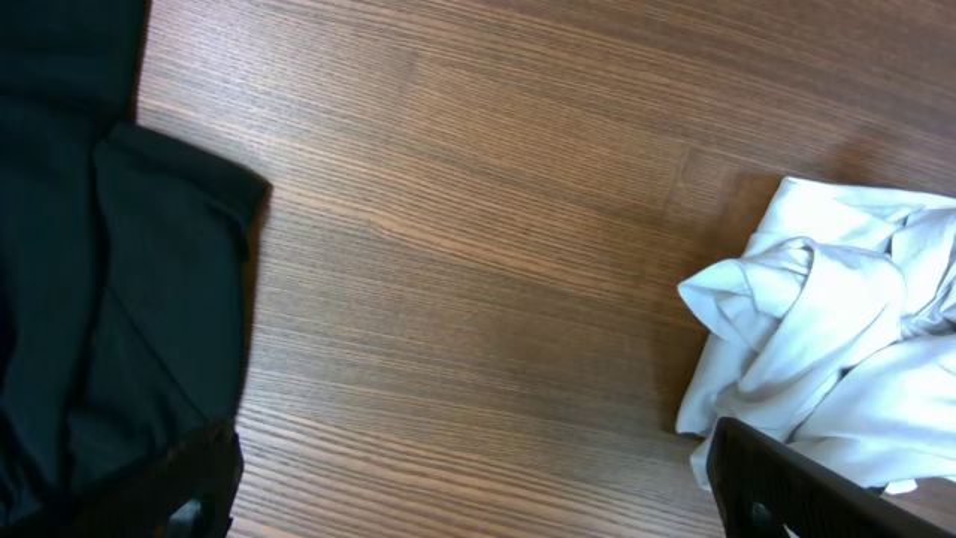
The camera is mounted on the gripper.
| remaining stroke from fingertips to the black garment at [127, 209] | 16.3 cm |
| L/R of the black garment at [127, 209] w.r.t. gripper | left |
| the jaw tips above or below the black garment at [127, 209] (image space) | below |
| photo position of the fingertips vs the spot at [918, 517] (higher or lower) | higher |
